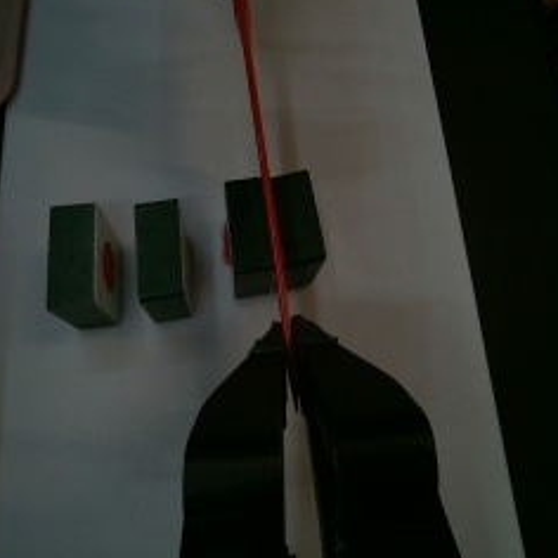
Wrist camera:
| est. distance the largest sushi block at 301,228 to the white cutting board at 429,185 (inches) | 3.8 |
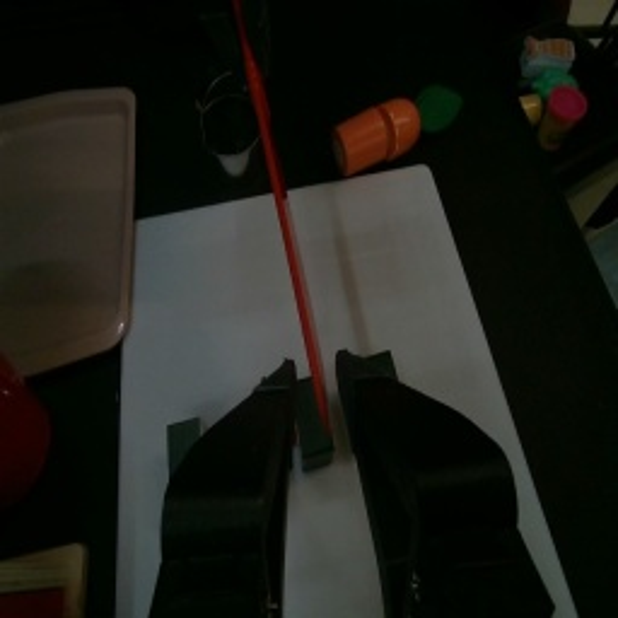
| est. distance point 254,585 to the flat pink tray at 56,230 (inches) | 12.5 |
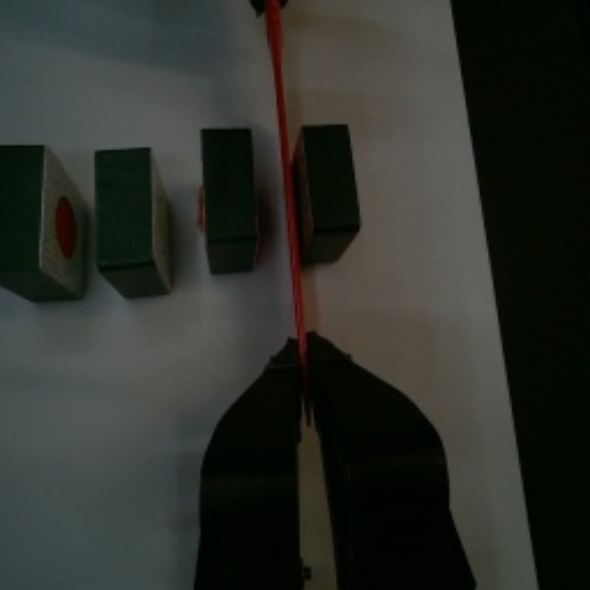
| est. distance point 466,413 to the sushi at 229,201 (inches) | 5.0 |
